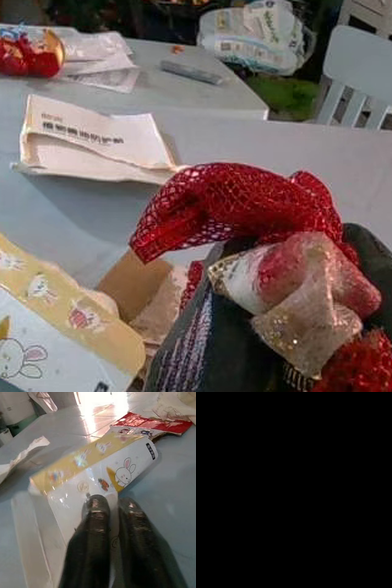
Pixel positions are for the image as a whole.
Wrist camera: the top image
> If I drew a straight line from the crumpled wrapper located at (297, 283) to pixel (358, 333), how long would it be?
0.010 meters
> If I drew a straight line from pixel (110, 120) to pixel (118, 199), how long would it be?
0.101 meters
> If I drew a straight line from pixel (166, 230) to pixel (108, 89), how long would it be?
1.163 meters
